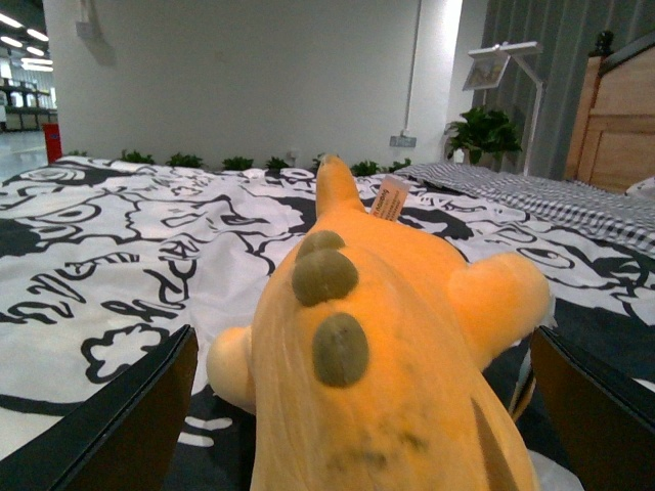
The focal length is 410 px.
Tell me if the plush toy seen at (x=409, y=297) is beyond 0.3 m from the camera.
Nope.
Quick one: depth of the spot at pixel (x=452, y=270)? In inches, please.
About 8.4 in.
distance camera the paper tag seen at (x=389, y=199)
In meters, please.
About 0.303 m.
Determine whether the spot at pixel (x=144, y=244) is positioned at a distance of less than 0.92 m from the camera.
Yep.
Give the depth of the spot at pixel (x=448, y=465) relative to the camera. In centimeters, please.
About 10.3 cm.
